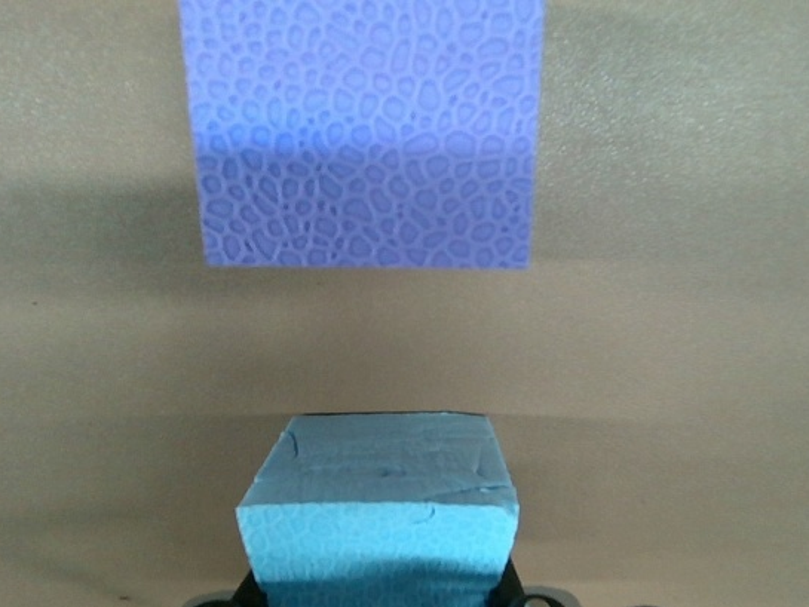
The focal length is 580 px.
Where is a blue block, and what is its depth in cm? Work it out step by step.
Location: (379, 520)
Edge pixels: (250, 565), (507, 560)
Apparent size = √((507 - 250)² + (565 - 560)²) = 257 px
Actual size ≈ 5.8 cm
Depth = focal length × actual size / apparent size = 580 × 5.8 / 257 = 13.1 cm
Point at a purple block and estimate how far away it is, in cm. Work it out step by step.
Location: (365, 126)
Edge pixels: (193, 134), (535, 134)
Apparent size = 535 - 193 = 342 px
Actual size ≈ 6.0 cm
Depth = focal length × actual size / apparent size = 580 × 6.0 / 342 = 10.2 cm
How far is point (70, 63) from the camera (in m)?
0.146
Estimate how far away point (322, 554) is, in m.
0.129
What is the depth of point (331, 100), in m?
0.098
